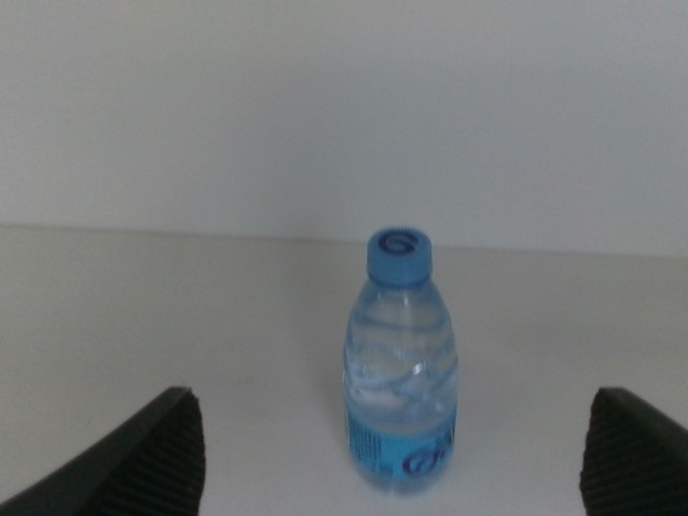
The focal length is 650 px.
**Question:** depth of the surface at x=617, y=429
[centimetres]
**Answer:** ~10.3 cm

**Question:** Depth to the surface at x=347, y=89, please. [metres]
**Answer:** ~0.504 m

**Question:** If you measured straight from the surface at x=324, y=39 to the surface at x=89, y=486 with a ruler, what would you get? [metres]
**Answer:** ~0.444 m

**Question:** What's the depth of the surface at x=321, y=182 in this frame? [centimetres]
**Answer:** ~55.9 cm

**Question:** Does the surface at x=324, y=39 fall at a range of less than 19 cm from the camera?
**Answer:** nope

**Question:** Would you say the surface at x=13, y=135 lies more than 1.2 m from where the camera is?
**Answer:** nope

